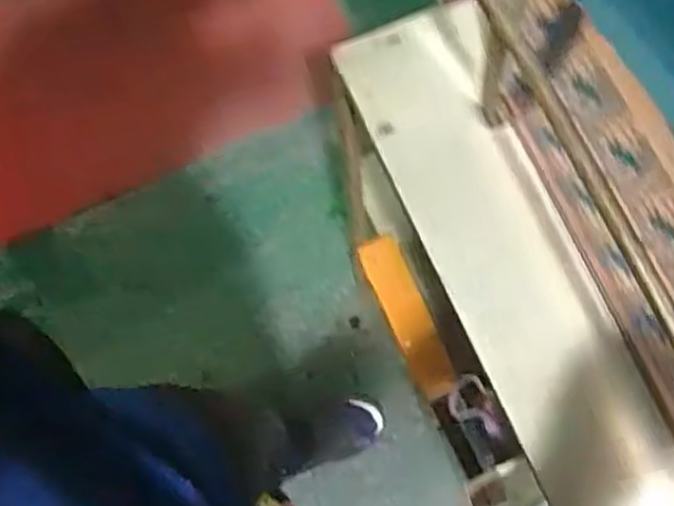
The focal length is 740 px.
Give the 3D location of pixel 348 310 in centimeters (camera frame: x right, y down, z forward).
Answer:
(2.4, 11.5, 143.8)

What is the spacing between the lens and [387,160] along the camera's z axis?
65.2 centimetres

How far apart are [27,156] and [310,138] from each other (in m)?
0.62

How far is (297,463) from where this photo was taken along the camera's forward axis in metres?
1.34

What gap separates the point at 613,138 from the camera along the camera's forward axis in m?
0.46

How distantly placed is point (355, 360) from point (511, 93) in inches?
34.48

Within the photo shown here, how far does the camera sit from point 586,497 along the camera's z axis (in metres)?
0.56

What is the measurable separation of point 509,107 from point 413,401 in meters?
0.83

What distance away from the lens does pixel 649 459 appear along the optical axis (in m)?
0.55

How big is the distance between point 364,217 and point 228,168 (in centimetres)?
56.3

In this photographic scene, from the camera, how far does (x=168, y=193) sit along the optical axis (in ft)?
5.07

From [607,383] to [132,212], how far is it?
1.18m

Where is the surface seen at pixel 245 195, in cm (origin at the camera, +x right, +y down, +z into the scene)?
(-19.2, -12.1, 163.2)

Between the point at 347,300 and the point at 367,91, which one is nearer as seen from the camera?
the point at 367,91

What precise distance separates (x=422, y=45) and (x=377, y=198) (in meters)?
0.50

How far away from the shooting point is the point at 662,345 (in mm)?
500

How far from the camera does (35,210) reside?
5.543 feet

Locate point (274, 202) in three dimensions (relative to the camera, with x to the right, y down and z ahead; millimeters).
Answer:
(-131, -105, 1622)

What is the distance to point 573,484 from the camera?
568 mm
